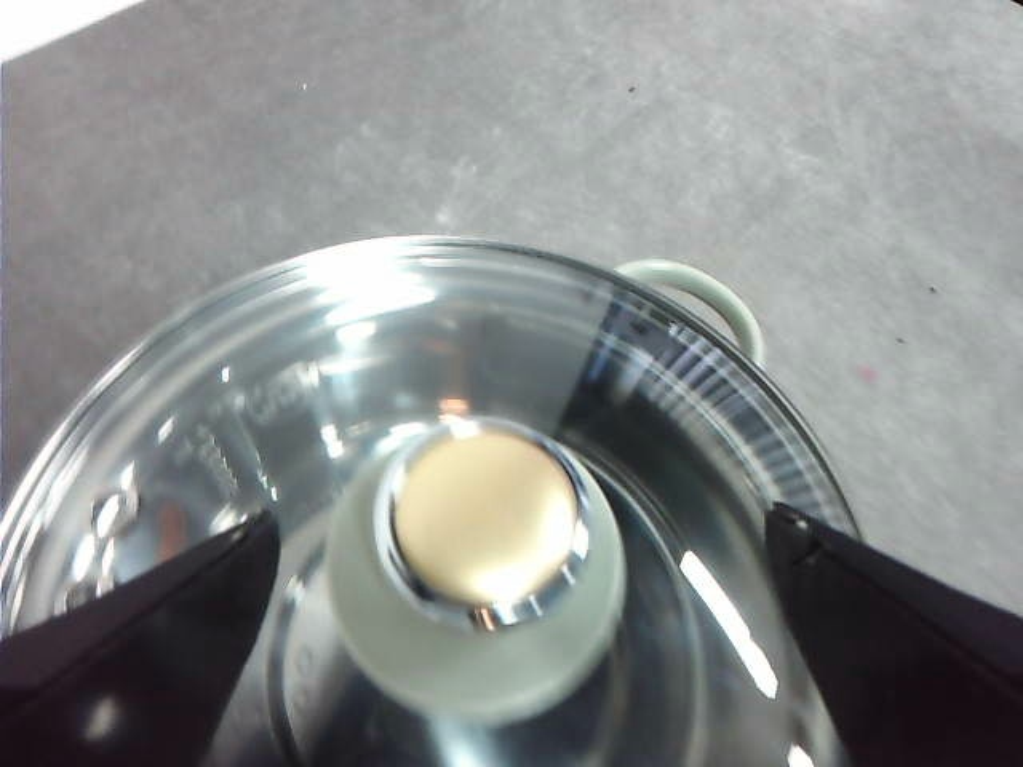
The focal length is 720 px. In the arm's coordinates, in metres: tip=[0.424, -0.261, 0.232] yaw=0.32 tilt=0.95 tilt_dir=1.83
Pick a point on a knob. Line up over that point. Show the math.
Knob: at (480, 579)
Going straight down, the gripper lands at: (515, 568)
Offset right in the picture ≈ -0.007 m
Offset up in the picture ≈ -0.002 m
Picture right, in the arm's axes = (cos(yaw), sin(yaw)) = (cos(0.32), sin(0.32)) = (0.949, 0.315)
Picture up, in the arm's axes = (-sin(yaw), cos(yaw)) = (-0.315, 0.949)
Move = offset right × picture right + offset up × picture up = -0.007 × (0.949, 0.315) + (-0.002) × (-0.315, 0.949) = (-0.006, -0.004) m
Target = tip + move = (0.424, -0.261) + (-0.006, -0.004) = (0.418, -0.265) m
Length of the move = √((-0.006)² + (-0.004)²) = 0.007 m
Lined up before moving (within 0.02 m)? 0.007 < 0.02, so yes
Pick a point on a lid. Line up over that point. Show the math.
Lid: at (480, 400)
Going straight down, the gripper lands at: (515, 568)
Offset right in the picture ≈ -0.007 m
Offset up in the picture ≈ 0.101 m
Picture right, in the arm's axes = (cos(yaw), sin(yaw)) = (cos(0.32), sin(0.32)) = (0.949, 0.315)
Picture up, in the arm's axes = (-sin(yaw), cos(yaw)) = (-0.315, 0.949)
Move = offset right × picture right + offset up × picture up = -0.007 × (0.949, 0.315) + 0.101 × (-0.315, 0.949) = (-0.038, 0.094) m
Target = tip + move = (0.424, -0.261) + (-0.038, 0.094) = (0.386, -0.167) m
Length of the move = √((-0.038)² + 0.094²) = 0.101 m
Lined up before moving (within 0.02 m)? 0.101 ≥ 0.02, so no
